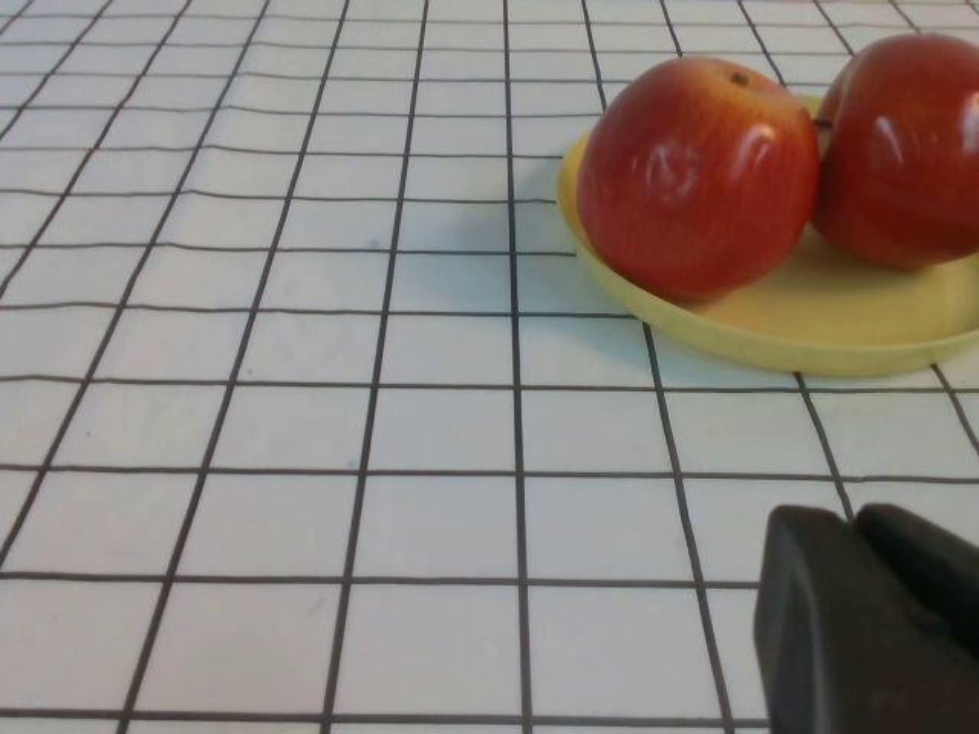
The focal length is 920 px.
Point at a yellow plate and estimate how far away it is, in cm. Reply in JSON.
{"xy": [828, 314], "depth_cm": 34.0}
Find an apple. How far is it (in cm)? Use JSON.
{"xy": [698, 172], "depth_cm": 29.4}
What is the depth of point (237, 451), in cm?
29.2
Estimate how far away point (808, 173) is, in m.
0.306
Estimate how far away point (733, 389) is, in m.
0.314
